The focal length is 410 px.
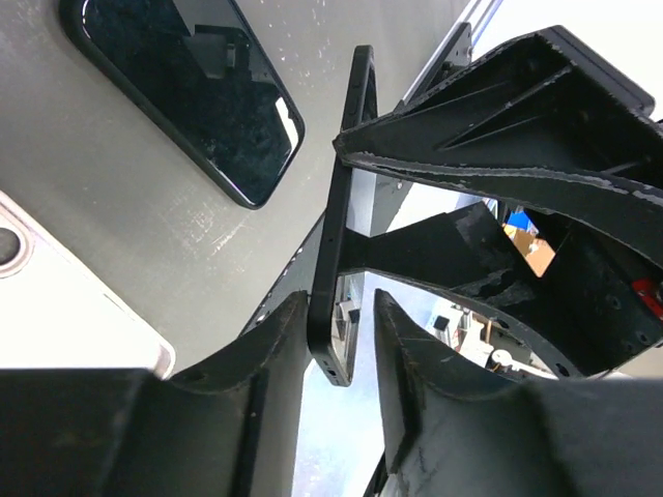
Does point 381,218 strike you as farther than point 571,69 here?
Yes

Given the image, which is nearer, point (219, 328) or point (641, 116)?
point (641, 116)

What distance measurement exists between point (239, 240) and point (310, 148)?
95 millimetres

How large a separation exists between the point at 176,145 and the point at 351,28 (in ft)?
0.606

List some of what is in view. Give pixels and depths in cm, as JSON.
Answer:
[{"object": "thin dark slab", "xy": [337, 238], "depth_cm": 13.6}]

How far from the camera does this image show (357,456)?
25.44 inches

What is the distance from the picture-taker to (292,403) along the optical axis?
0.099 m

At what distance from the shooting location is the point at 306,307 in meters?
0.136

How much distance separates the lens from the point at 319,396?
45.6 cm

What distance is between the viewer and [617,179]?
0.108 meters

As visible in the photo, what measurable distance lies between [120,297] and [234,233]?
0.084 m

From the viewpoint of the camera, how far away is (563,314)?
0.602 feet

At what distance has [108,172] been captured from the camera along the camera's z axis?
7.49 inches

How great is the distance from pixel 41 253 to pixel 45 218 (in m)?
0.015

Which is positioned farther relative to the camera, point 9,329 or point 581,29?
point 581,29

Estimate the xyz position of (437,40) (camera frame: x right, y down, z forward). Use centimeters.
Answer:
(11.6, -24.0, 46.3)

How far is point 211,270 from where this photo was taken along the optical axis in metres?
0.267

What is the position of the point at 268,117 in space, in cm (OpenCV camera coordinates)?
(-4.3, -8.3, 25.3)
